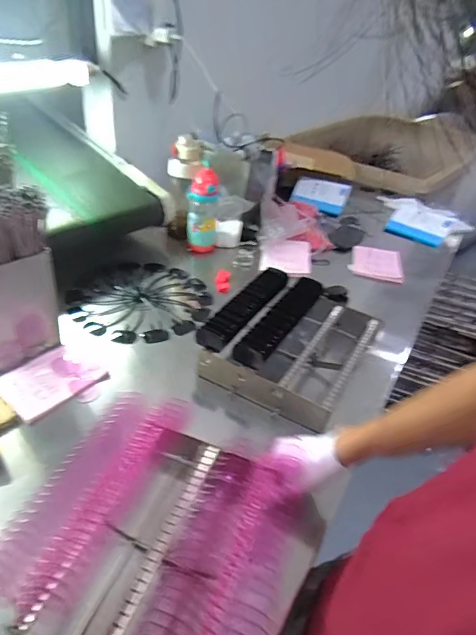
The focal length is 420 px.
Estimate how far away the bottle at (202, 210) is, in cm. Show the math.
Opposite edges: (205, 166), (200, 254)
True size ≈ 23.9 cm
Size in pixels = √((205 − 200)² + (254 − 166)²) = 88 px
Depth = focal length × true size / size in pixels = 420 × 23.9 / 88 = 114.1 cm
